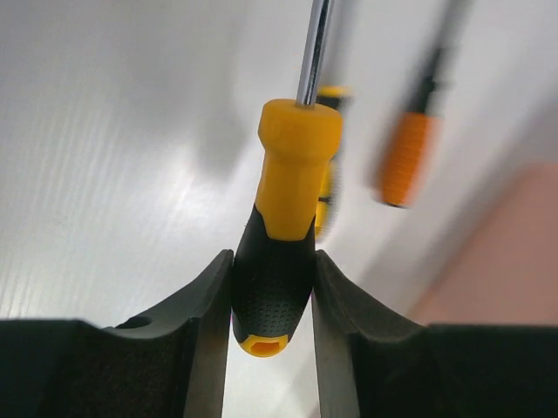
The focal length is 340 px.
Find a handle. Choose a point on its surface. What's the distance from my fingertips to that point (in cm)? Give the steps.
Where the fingertips would meet: pixel (272, 256), depth: about 14.9 cm
Handle: pixel (405, 156), depth: about 22.2 cm
Forward = object depth - fingertip depth = 22.2 - 14.9 = 7.3 cm
Right of the fingertips: about 8.6 cm
Down from the fingertips: about -5.7 cm
Straight-line distance = sqrt(forward^2 + right^2 + down^2) = sqrt(7.3^2 + 8.6^2 + (-5.7)^2) = 12.6 cm
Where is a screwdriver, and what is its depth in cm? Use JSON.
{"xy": [299, 131], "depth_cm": 9.7}
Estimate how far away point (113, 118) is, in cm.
18.1
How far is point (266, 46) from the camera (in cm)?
18.4
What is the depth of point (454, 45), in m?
0.213
